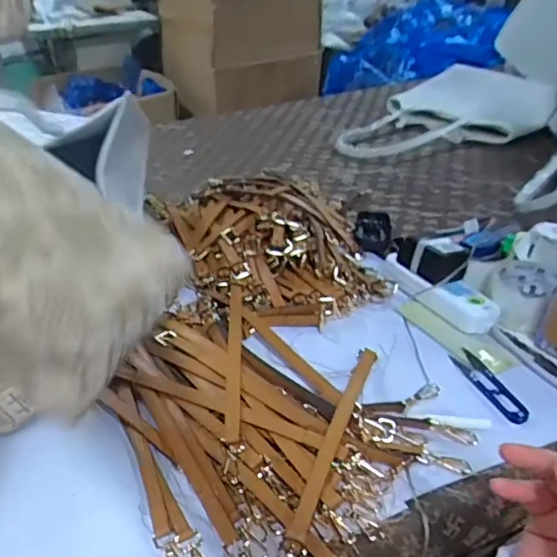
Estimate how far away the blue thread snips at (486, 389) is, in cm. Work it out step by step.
Opposite edges: (455, 356), (521, 424)
Physical size ≈ 10.3 cm
Apparent size = √((521 - 455)² + (424 - 356)²) = 95 px
Focal length ≈ 560 px
Distance from the camera = focal length × physical size / apparent size = 560 × 10.3 / 95 = 60.7 cm
